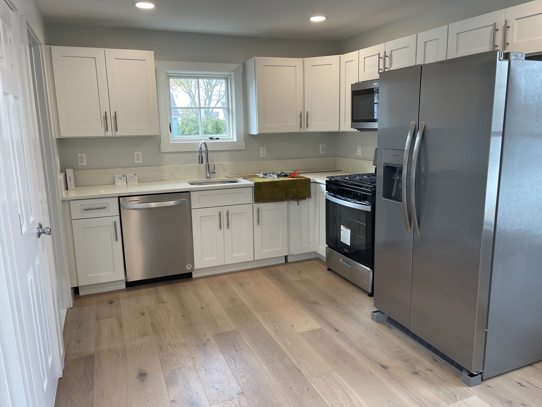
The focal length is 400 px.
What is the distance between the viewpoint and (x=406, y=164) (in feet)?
7.56

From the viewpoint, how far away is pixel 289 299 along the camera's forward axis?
3250mm

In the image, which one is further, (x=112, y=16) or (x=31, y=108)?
(x=112, y=16)

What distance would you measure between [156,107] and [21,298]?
2.56m

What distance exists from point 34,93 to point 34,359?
6.35 ft

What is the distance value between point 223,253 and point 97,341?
1405 millimetres

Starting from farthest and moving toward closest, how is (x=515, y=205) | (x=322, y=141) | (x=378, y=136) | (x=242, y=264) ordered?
(x=322, y=141)
(x=242, y=264)
(x=378, y=136)
(x=515, y=205)

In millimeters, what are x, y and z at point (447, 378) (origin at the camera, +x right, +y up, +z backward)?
(976, -969, -2193)

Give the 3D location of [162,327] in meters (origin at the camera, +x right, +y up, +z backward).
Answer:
(-0.78, -0.88, -2.83)

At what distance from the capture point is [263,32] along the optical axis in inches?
157

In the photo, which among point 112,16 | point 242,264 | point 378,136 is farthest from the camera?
point 242,264

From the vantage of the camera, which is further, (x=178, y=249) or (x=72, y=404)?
(x=178, y=249)

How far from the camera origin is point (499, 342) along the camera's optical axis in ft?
7.06

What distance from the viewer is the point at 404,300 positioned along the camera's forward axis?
8.43 feet

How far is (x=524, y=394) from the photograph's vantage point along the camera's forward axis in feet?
6.70

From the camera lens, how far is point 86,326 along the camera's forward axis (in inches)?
113

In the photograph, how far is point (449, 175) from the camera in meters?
2.13

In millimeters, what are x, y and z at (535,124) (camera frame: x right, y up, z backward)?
(1338, 400, -2002)

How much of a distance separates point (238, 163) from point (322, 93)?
1.16 metres

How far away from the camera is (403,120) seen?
2.43 m

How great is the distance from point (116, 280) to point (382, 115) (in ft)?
8.48

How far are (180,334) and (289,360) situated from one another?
81 cm

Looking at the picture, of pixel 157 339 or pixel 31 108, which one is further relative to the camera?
pixel 157 339
